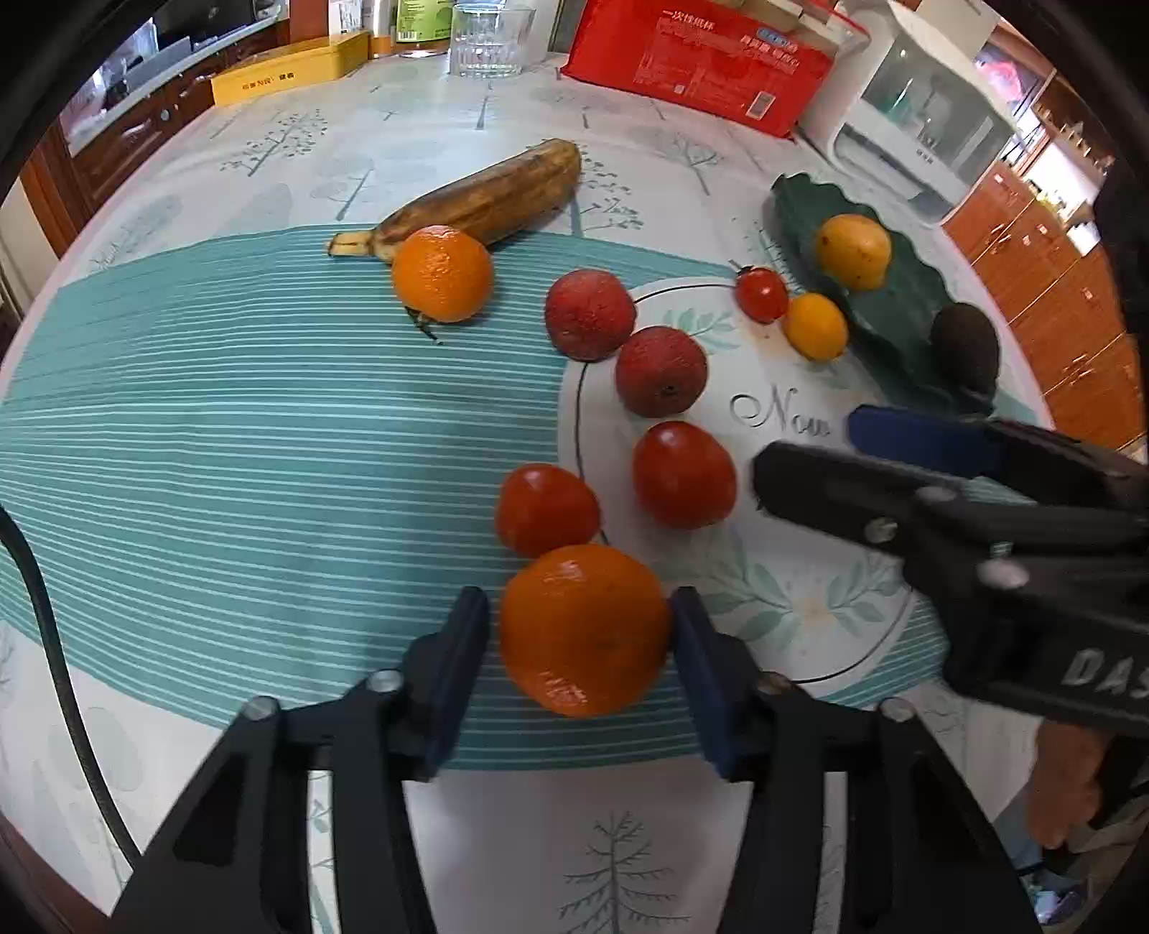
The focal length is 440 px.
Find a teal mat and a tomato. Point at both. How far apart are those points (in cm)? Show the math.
Teal mat: at (215, 432), depth ≈ 12.8 cm
Tomato: at (547, 509), depth ≈ 12.2 cm
Difference across the image ≈ 13.3 cm
Depth difference = 12.8 − 12.2 = 0.6 cm
Distance = √(difference across the image² + depth difference²) = √(13.3² + 0.6²) = 13.3 cm
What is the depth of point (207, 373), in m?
0.134
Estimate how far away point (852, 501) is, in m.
0.076
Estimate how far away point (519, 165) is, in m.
0.168
